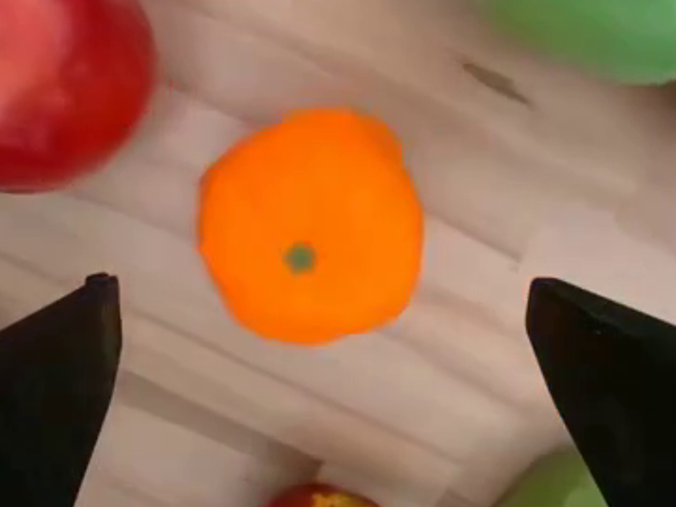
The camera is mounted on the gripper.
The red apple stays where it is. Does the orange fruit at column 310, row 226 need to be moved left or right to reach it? left
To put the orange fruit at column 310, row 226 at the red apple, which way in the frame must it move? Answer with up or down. up
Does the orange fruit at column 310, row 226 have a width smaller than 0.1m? Yep
